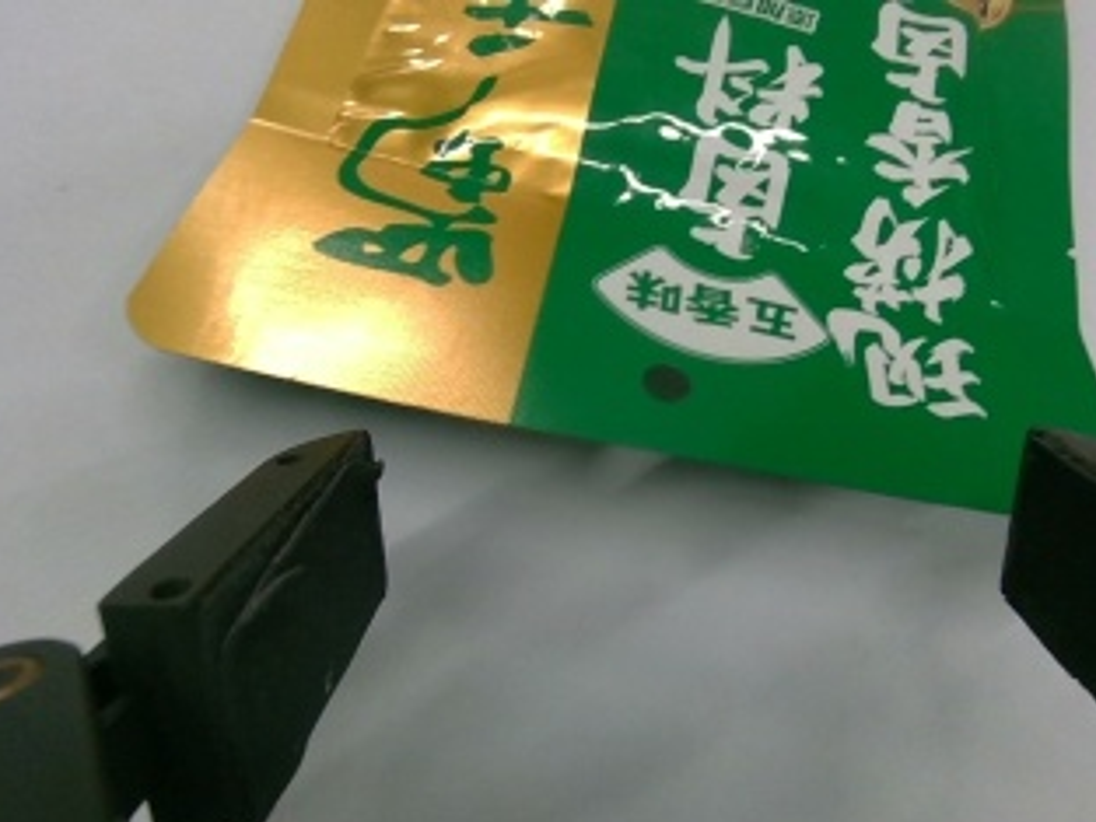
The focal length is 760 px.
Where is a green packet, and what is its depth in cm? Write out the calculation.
Pixel: (674, 225)
Opposite edges: (162, 255), (1069, 255)
Span in pixels = 1069 - 162 = 907 px
Real span: about 17.0 cm
Depth = focal length * real span / span in pixels = 760 * 17.0 / 907 = 14.2 cm
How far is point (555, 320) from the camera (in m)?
0.13
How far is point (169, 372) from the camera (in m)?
0.13
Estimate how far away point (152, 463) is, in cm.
12.2
